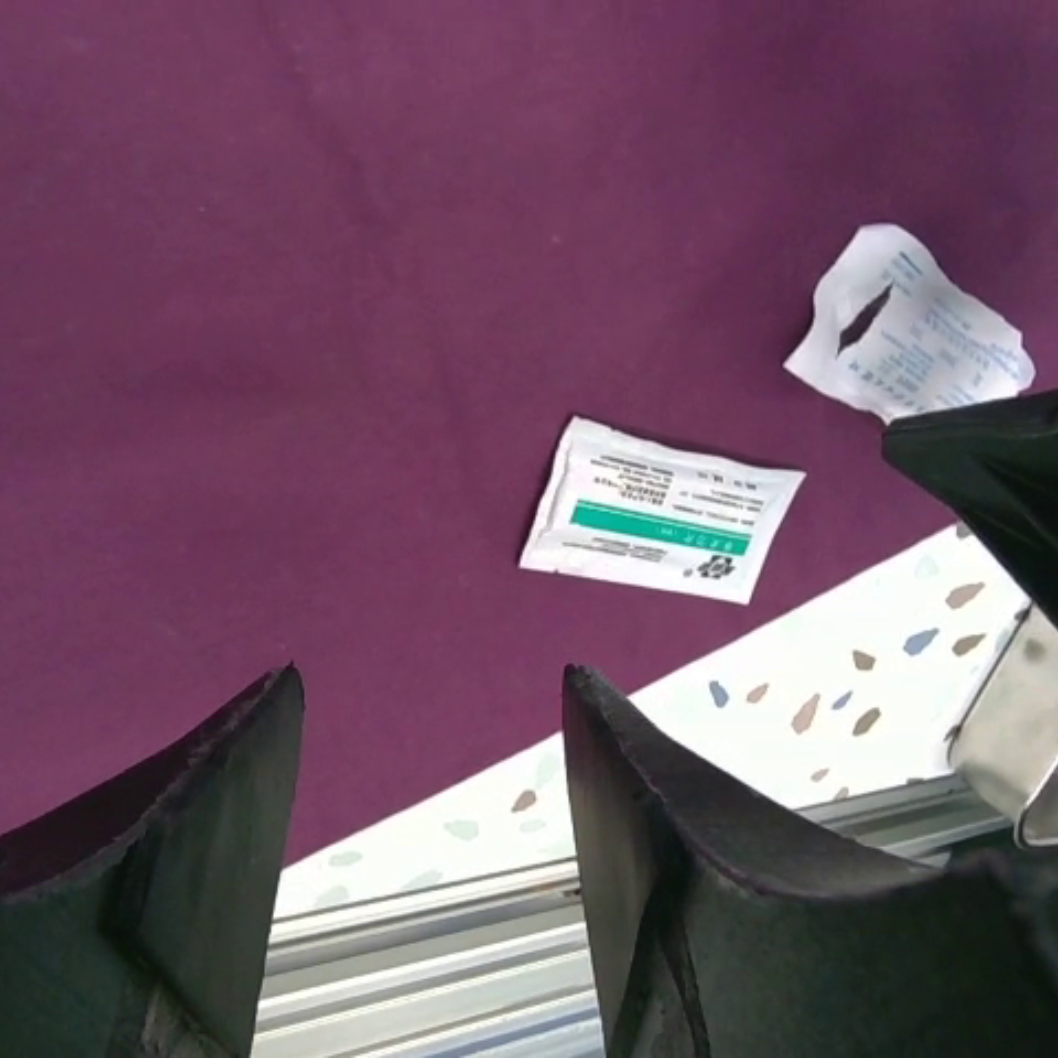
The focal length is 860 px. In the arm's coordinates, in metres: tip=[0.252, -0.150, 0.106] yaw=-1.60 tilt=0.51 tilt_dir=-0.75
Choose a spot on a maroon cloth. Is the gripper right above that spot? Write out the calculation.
Maroon cloth: pixel (195, 320)
Spot straight below the gripper: (324, 481)
Gap right in the picture ~ -0.027 m
Gap up in the picture ~ 0.044 m
Picture right, in the arm's axes = (cos(yaw), sin(yaw)) = (cos(-1.60), sin(-1.60)) = (-0.029, -1.000)
Picture up, in the arm's axes = (-sin(yaw), cos(yaw)) = (1.000, -0.029)
Move = gap right * picture right + gap up * picture up = -0.027 * (-0.029, -1.000) + 0.044 * (1.000, -0.029) = (0.045, 0.026) m
Target = tip + move = (0.252, -0.150) + (0.045, 0.026) = (0.297, -0.124) m
Length of the move = sqrt(0.045**2 + 0.026**2) = 0.052 m
Lined up (within 0.02 m)? 0.052 >= 0.02, so no
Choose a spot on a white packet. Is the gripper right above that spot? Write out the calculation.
White packet: pixel (635, 512)
Spot straight below the gripper: (324, 481)
Gap right in the picture ~ 0.094 m
Gap up in the picture ~ -0.021 m
Picture right, in the arm's axes = (cos(yaw), sin(yaw)) = (cos(-1.60), sin(-1.60)) = (-0.029, -1.000)
Picture up, in the arm's axes = (-sin(yaw), cos(yaw)) = (1.000, -0.029)
Move = gap right * picture right + gap up * picture up = 0.094 * (-0.029, -1.000) + (-0.021) * (1.000, -0.029) = (-0.024, -0.093) m
Target = tip + move = (0.252, -0.150) + (-0.024, -0.093) = (0.228, -0.243) m
Length of the move = sqrt((-0.024)**2 + (-0.093)**2) = 0.096 m
Lined up (within 0.02 m)? 0.096 >= 0.02, so no
